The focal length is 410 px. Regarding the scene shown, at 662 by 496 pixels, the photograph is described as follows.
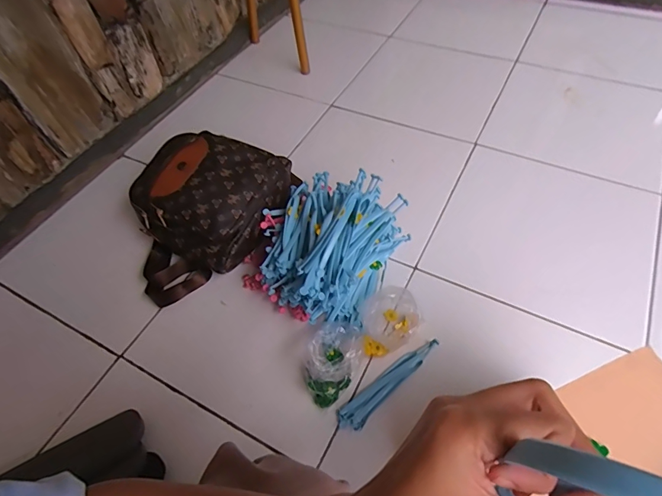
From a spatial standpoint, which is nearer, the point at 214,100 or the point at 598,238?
the point at 598,238

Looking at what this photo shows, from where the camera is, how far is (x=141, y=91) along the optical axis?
1.002 metres

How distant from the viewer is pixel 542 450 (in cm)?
14.5

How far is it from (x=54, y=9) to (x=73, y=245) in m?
0.465

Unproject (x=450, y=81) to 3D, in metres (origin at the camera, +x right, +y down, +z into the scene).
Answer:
(0.381, -0.530, 1.297)

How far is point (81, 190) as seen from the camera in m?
0.917

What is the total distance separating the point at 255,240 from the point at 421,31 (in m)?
0.960

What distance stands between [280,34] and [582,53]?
99.0 centimetres

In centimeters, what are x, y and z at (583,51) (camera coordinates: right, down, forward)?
(83.1, -64.8, 134.2)

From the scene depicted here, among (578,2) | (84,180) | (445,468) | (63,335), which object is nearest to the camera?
(445,468)

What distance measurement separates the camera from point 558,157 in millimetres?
1463

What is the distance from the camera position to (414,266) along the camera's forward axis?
78.9cm

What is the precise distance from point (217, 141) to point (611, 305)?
0.781 m

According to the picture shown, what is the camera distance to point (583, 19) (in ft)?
4.244

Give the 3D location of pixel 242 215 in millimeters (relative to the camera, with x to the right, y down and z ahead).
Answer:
(-160, -58, 738)

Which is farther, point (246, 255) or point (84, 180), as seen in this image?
point (84, 180)

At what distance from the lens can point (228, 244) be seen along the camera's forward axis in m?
0.735

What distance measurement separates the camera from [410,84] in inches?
50.68

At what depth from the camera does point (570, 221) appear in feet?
2.744

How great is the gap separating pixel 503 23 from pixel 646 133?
1.947 feet

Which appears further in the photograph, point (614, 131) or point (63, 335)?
point (614, 131)

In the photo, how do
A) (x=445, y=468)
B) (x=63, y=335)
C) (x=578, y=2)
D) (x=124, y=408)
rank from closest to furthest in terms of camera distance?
(x=445, y=468) < (x=124, y=408) < (x=63, y=335) < (x=578, y=2)

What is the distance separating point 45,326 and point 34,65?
496mm
